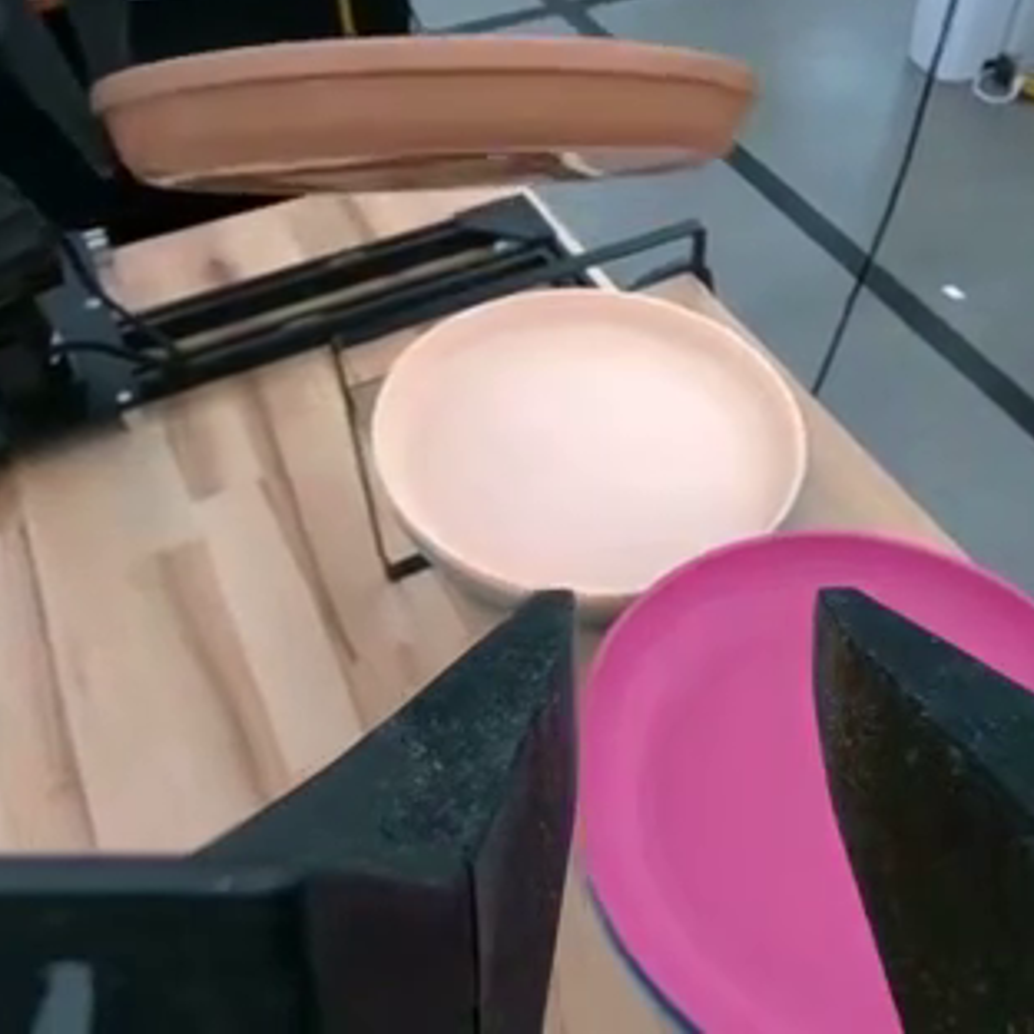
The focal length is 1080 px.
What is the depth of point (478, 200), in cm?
91.0
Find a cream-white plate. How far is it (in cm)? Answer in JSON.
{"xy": [588, 439], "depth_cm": 50.5}
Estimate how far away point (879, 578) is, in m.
0.41
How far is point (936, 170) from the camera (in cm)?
248.8
